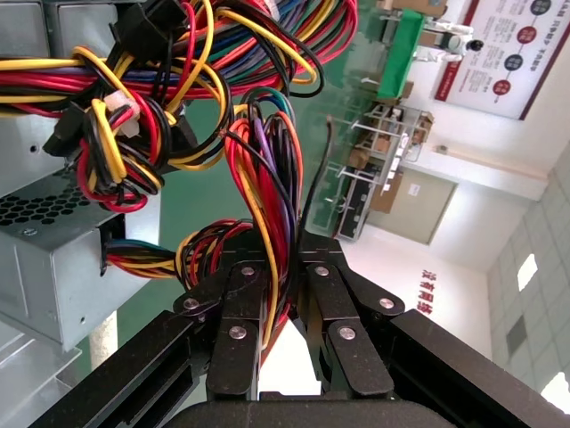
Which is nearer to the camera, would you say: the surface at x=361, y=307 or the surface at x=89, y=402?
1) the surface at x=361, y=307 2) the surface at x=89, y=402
2
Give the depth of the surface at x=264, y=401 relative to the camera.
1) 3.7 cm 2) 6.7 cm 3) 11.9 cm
2
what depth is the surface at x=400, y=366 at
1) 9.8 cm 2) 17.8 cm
1
